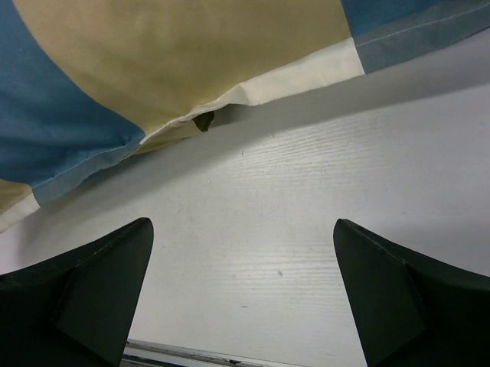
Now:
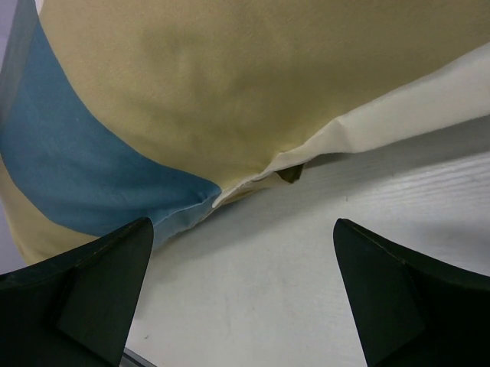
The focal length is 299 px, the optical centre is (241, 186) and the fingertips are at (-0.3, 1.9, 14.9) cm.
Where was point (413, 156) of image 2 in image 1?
[286, 123]
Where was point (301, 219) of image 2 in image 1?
[207, 169]
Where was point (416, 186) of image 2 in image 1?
[287, 143]
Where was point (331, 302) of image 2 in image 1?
[230, 241]
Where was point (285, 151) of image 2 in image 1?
[202, 104]
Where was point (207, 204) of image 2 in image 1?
[130, 145]
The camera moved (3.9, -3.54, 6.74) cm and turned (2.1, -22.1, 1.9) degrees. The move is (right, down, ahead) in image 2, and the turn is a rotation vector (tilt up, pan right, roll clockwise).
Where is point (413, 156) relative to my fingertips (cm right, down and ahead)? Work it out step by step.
In image 1: (286, 123)
Lens distortion: small
With the camera's turn undone = (286, 123) rotated by (-2.1, 22.1, -1.9) degrees = (415, 122)
Parallax in y = 122 - 156 = -34 px
Pixels from centre = 122 - 186 = -64 px
Depth = (focal length × move down - pixels from centre × move ahead) / parallax = (299 × (-3.54) - (-64) × 6.74) / (-34) = (-1058.46 - (-431.36)) / (-34) = -627.1 / (-34) = 18.4 cm
Right of the camera ≈ 10.8 cm
Down from the camera ≈ -1.9 cm
Offset = (right, down, depth) - fingertips = (10.8, -1.9, 18.4) - (-0.3, 1.9, 14.9) = (11.1, -3.8, 3.5) cm
Would the fingertips close on that exact spot? no
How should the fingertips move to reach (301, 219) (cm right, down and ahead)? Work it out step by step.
In image 1: (207, 169)
Lens distortion: small
With the camera's turn undone = (207, 169) rotated by (-2.1, 22.1, -1.9) degrees = (324, 179)
Parallax in y = 179 - 219 = -40 px
Pixels from centre = 179 - 186 = -7 px
Depth = (focal length × move down - pixels from centre × move ahead) / parallax = (299 × (-3.54) - (-7) × 6.74) / (-40) = (-1058.46 - (-47.18)) / (-40) = -1011.28 / (-40) = 25.3 cm
Right of the camera = (x - centre x) × depth / focal length = (301 - 241) × 25.3 / 299 = 5.1 cm
Down from the camera = (y - centre y) × depth / focal length = (219 - 186) × 25.3 / 299 = 2.8 cm
Offset = (right, down, depth) - fingertips = (5.1, 2.8, 25.3) - (-0.3, 1.9, 14.9) = (5.4, 0.9, 10.4) cm
Would the fingertips close on that exact spot? no
